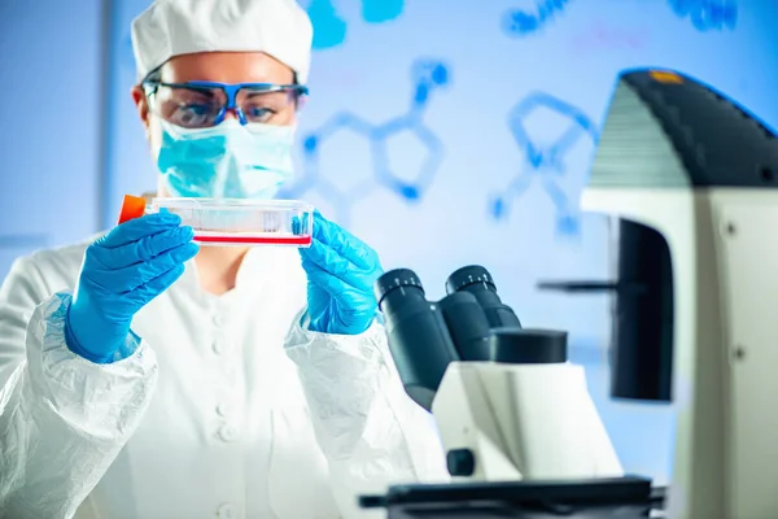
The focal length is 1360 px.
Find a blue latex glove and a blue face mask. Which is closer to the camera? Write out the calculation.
Blue latex glove: pixel (125, 280), depth: about 112.0 cm
Blue face mask: pixel (226, 160), depth: about 134.2 cm
Compare the depths: 112.0 < 134.2
Closer: blue latex glove
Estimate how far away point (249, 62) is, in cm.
138.6
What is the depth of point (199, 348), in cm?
135.0
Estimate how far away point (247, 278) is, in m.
1.397
